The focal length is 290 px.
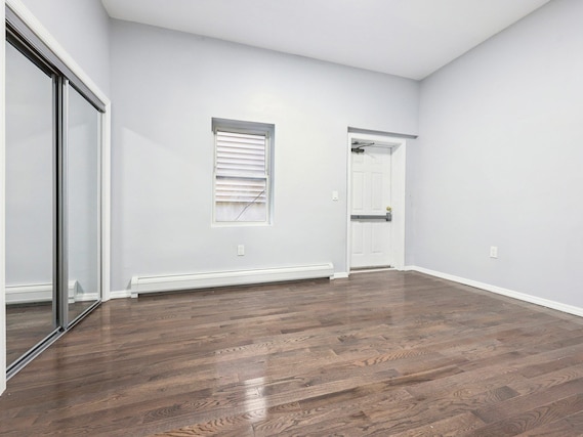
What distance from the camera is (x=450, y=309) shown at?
269cm

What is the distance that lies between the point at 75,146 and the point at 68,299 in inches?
47.7

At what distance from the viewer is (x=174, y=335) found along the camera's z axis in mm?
2205

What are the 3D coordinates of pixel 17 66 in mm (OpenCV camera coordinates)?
(-1596, -894, 1767)

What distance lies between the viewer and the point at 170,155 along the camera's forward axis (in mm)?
3321

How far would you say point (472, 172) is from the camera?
140 inches

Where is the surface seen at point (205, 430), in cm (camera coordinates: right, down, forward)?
(-36, 88, 122)

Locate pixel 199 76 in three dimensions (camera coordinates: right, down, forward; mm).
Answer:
(-1063, -1654, 3409)

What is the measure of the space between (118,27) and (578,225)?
4947 millimetres

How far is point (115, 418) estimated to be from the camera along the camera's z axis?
4.29ft

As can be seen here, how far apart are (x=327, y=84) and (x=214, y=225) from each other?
7.90 ft

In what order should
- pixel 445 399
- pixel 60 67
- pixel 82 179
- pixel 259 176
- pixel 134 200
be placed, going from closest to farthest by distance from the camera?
1. pixel 445 399
2. pixel 60 67
3. pixel 82 179
4. pixel 134 200
5. pixel 259 176

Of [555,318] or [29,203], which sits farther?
[555,318]

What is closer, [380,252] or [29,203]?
[29,203]

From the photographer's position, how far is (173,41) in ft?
10.9

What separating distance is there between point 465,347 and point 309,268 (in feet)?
6.81

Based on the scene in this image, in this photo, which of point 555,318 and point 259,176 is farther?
point 259,176

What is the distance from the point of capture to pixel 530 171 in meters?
2.91

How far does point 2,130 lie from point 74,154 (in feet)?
3.14

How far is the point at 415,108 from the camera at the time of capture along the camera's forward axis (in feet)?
14.5

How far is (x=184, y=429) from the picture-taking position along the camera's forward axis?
1.23 metres

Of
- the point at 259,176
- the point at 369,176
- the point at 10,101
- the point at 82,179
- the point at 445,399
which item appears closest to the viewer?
the point at 445,399

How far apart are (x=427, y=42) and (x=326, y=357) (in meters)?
3.69
